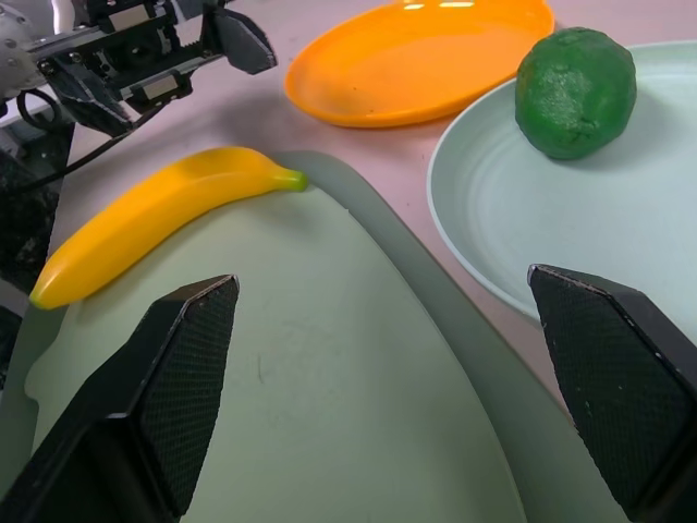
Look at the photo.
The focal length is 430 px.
The extra depth of the point at column 122, row 38 over the point at column 577, row 371 is 0.15 metres.
The range from the camera to the point at column 350, row 392 is 0.17 metres.
Of the point at column 70, row 108 and the point at column 417, row 364, the one with the larger depth is the point at column 70, row 108.
Along the camera's viewing axis, the point at column 256, row 219 is 0.26 metres out.
The range from the camera to the point at column 234, row 222 is 0.26 metres.
